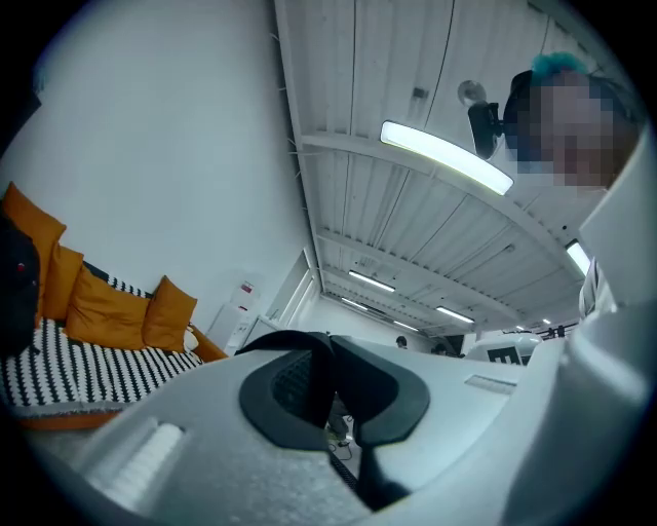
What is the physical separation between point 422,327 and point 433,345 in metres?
0.998

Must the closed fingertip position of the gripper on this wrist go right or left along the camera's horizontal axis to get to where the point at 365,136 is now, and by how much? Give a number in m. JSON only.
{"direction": "right", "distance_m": 0.418}

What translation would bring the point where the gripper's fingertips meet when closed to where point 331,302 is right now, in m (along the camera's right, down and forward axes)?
(0.161, 1.574, 5.838)

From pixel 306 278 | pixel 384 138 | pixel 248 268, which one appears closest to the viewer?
pixel 384 138

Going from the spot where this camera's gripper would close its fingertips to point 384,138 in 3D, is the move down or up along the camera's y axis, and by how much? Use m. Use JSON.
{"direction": "up", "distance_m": 1.078}

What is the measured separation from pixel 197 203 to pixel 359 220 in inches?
90.85

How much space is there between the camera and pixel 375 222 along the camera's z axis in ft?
8.174

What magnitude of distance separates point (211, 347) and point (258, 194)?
5.260 ft

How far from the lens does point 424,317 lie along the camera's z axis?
4945 millimetres

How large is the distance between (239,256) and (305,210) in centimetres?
157.0

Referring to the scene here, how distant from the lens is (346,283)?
5.074 metres

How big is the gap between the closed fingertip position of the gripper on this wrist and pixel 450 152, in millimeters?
1528

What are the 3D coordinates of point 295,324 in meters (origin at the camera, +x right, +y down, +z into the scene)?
(-1.120, 2.242, 5.222)

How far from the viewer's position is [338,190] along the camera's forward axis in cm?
226.0

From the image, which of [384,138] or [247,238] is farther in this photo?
[247,238]

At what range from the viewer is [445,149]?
2.887 feet

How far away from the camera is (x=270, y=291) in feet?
8.833

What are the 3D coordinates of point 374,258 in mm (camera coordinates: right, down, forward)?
(942, -54, 3002)

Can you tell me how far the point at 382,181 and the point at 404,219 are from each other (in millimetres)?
702

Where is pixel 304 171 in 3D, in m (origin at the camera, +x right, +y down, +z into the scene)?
(-0.306, -1.234, 1.941)

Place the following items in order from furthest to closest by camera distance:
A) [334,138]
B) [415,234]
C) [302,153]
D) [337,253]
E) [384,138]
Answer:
1. [337,253]
2. [415,234]
3. [302,153]
4. [334,138]
5. [384,138]

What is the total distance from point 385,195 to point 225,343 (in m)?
2.710

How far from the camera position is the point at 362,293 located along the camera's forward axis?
527.4cm

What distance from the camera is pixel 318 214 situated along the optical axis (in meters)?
2.917

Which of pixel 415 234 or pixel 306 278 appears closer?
pixel 415 234

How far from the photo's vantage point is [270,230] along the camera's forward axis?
208.3 cm
